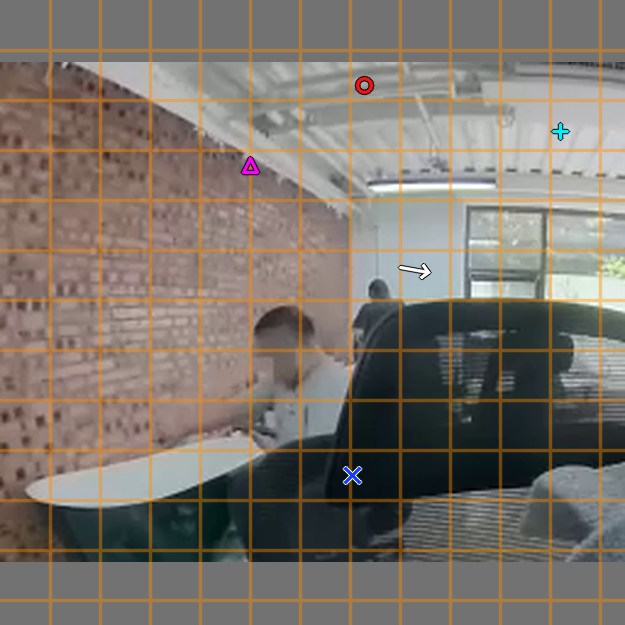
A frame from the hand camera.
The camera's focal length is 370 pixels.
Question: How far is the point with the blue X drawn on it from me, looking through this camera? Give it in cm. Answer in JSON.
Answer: {"result_cm": 25}

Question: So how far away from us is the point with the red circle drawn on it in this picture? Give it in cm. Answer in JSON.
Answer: {"result_cm": 247}

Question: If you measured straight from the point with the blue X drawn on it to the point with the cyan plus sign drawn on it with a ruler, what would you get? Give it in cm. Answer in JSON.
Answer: {"result_cm": 342}

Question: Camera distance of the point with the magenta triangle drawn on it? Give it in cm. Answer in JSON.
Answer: {"result_cm": 304}

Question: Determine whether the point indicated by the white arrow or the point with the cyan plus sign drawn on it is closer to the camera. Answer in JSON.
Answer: {"result": "point with the cyan plus sign drawn on it"}

